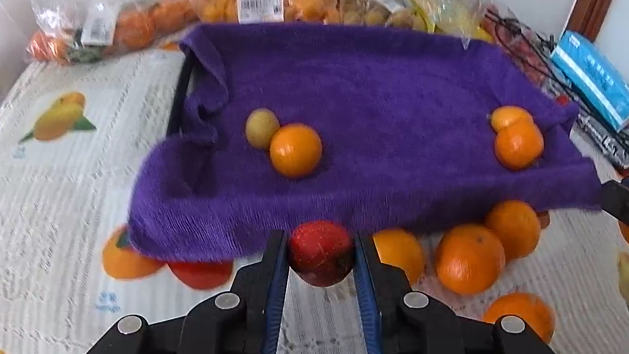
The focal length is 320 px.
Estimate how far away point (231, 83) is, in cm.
26.7
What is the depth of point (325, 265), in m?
0.10
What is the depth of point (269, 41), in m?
0.29
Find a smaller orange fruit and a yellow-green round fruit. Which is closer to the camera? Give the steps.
Smaller orange fruit: pixel (525, 305), depth ≈ 12.8 cm
Yellow-green round fruit: pixel (262, 125), depth ≈ 20.8 cm
Comparison: 12.8 < 20.8
Closer to the camera: smaller orange fruit
